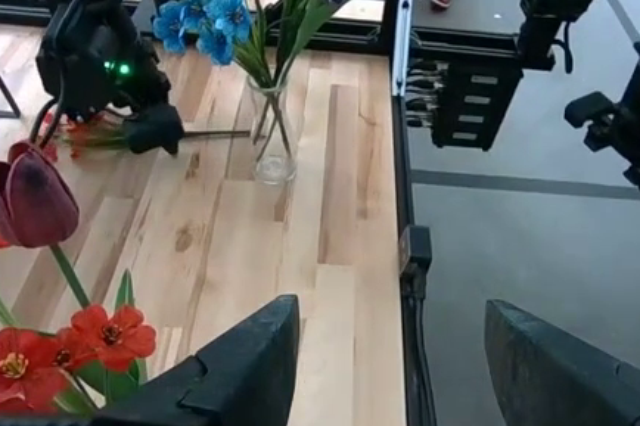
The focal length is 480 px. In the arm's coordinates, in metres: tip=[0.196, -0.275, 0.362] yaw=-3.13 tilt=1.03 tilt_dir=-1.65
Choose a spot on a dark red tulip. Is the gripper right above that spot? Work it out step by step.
Dark red tulip: at (33, 211)
Going straight down, the gripper lands: below the picture
Error right in the picture ≈ -0.143 m
Error up in the picture ≈ 0.089 m
Picture right, in the arm's axes = (cos(yaw), sin(yaw)) = (cos(-3.13), sin(-3.13)) = (-1.000, -0.012)
Picture up, in the arm's axes = (-sin(yaw), cos(yaw)) = (0.012, -1.000)
Move = error right × picture right + error up × picture up = -0.143 × (-1.000, -0.012) + 0.089 × (0.012, -1.000) = (0.144, -0.087) m
Goal = tip + move = (0.196, -0.275) + (0.144, -0.087) = (0.340, -0.362) m
Length of the move = √(0.144² + (-0.087)²) = 0.168 m
Lined up (within 0.02 m)? 0.168 ≥ 0.02, so no
